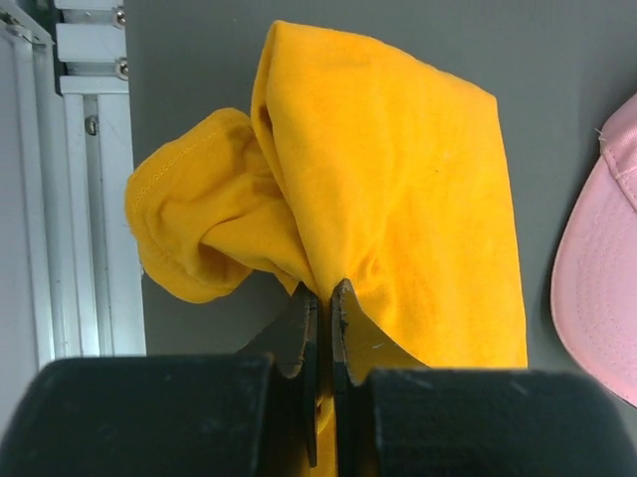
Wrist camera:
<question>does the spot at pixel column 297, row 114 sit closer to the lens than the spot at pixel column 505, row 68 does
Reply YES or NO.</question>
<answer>YES</answer>
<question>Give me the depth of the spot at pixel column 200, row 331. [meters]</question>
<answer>0.221</answer>
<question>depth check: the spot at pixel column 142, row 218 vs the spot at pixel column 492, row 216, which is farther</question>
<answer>spot at pixel column 492, row 216</answer>
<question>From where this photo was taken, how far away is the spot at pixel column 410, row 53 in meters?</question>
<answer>0.232</answer>
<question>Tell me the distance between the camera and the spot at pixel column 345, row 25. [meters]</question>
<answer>0.225</answer>
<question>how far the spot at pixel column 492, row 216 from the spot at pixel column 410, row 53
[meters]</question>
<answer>0.113</answer>
